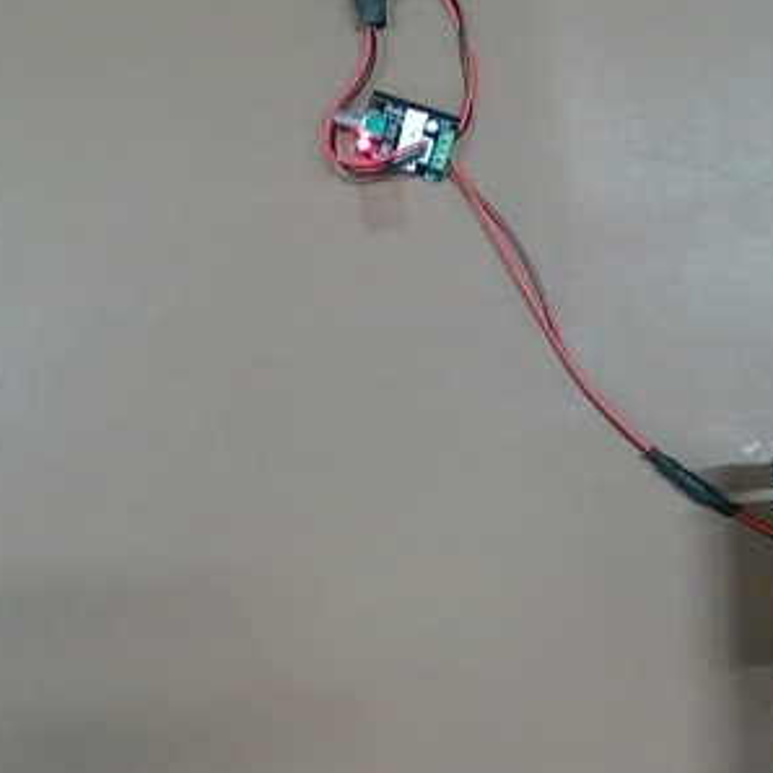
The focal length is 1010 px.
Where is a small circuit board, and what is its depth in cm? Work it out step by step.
Pixel: (400, 125)
Edges: (360, 121), (449, 150)
Span in the image = √((449 - 360)² + (150 - 121)²) = 94 px
Physical span ≈ 4.9 cm
Depth = focal length × physical span / span in the image = 1010 × 4.9 / 94 = 52.6 cm
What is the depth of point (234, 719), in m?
0.584
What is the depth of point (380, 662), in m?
0.579
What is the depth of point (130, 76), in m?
0.534
